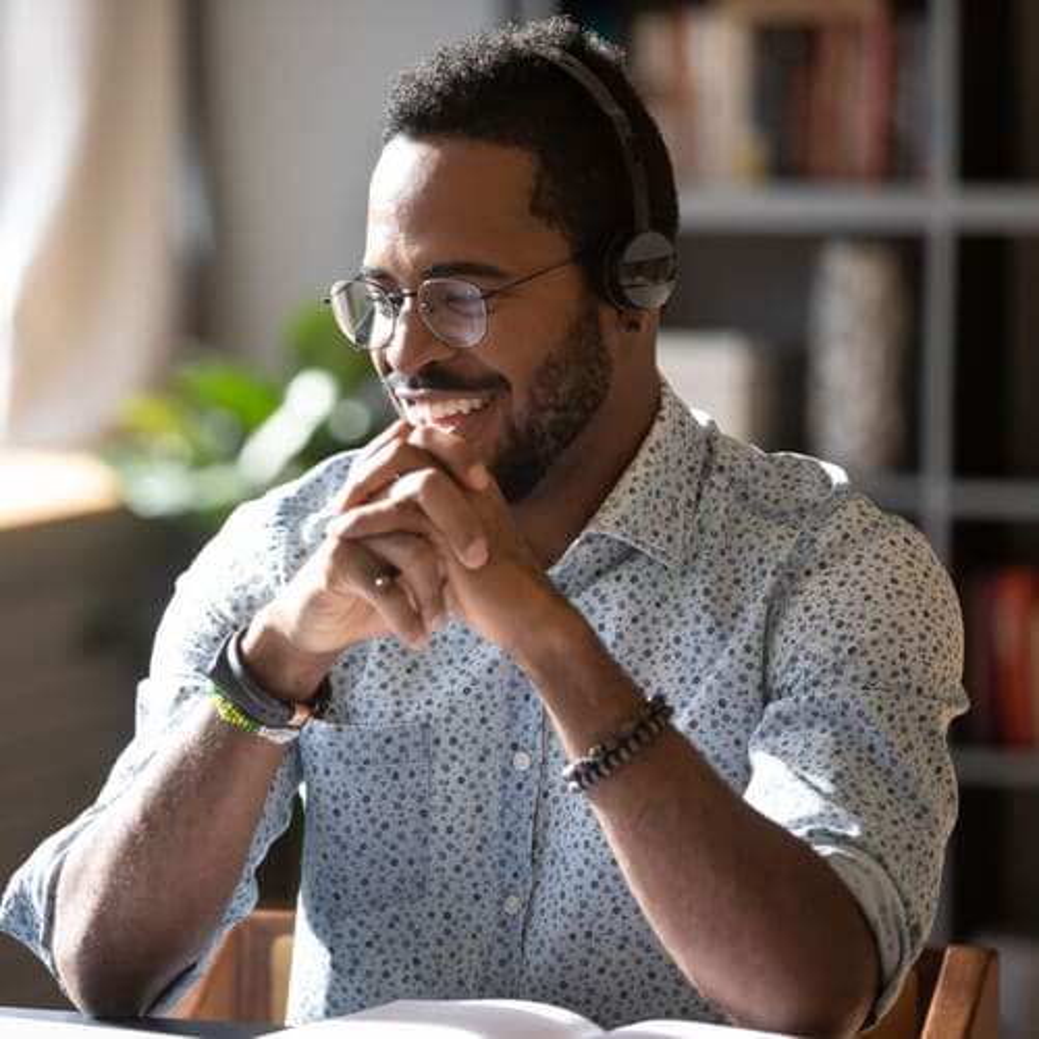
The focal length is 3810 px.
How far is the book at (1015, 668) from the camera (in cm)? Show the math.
Edge pixels: (1015, 566), (1015, 747)
Actual size ≈ 27.2 cm
Size in the image = 747 − 566 = 181 px
Depth = focal length × actual size ÷ size in the image = 3810 × 27.2 ÷ 181 = 572.6 cm
